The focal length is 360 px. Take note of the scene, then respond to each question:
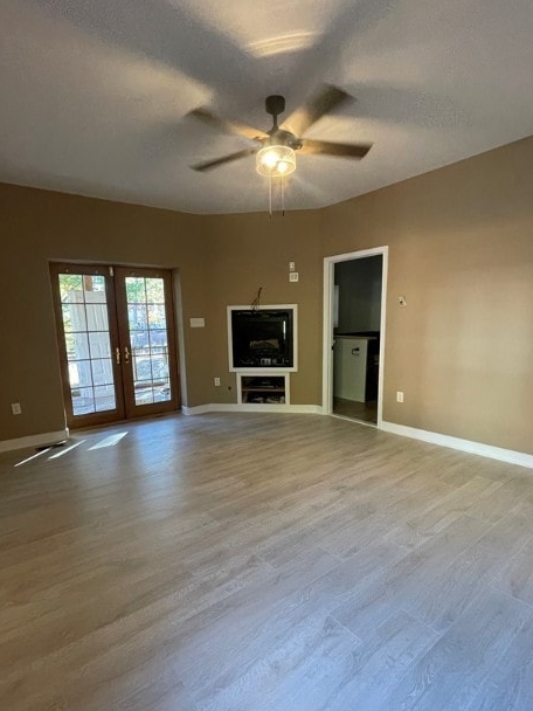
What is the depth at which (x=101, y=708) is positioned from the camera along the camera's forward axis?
3.89ft

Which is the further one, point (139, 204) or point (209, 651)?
point (139, 204)

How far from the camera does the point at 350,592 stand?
175 cm

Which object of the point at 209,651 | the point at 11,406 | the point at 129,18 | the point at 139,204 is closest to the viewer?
the point at 209,651

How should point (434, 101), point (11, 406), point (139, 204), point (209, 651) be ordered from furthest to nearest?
point (139, 204)
point (11, 406)
point (434, 101)
point (209, 651)

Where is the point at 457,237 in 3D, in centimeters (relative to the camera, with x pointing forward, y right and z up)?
(368, 186, 112)

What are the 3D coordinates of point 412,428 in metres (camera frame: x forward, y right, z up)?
(4.13, 1.67, -0.87)

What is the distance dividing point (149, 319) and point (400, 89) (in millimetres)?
3736

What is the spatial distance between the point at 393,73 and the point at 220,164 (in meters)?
1.22

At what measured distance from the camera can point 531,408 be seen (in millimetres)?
3249

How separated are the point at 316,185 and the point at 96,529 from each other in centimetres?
388

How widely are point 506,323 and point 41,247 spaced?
4.80 m

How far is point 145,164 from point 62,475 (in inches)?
116

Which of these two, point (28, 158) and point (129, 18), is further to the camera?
point (28, 158)

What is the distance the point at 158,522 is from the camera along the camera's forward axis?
2381 mm

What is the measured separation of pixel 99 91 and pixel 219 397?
3.82 meters

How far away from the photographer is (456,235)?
369 cm

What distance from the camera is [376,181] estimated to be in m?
4.08

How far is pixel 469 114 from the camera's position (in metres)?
2.80

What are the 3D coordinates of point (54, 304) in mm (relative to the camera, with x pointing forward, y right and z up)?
(4205, -2494, 569)

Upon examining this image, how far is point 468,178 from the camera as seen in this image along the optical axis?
357 cm

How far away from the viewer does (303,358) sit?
5131mm

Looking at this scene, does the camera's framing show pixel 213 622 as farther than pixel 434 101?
No
